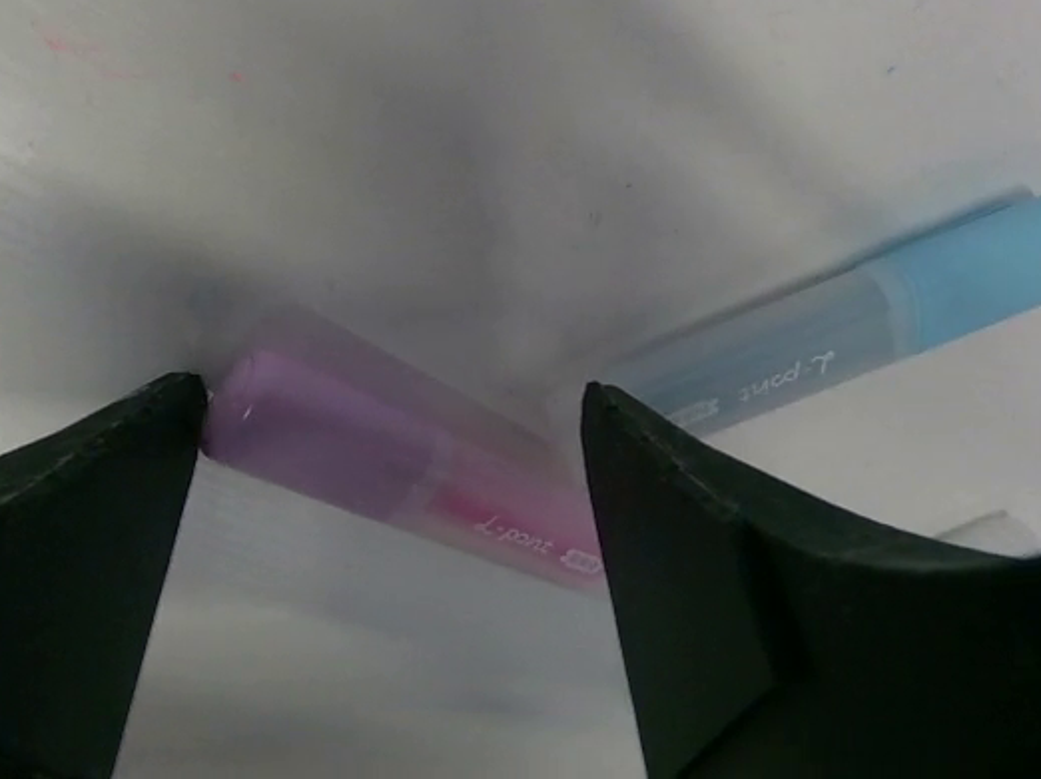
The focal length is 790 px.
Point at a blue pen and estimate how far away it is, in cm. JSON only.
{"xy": [978, 271], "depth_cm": 15.6}
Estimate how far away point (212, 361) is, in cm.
14.8
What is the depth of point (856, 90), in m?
0.149
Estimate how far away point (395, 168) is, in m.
0.138
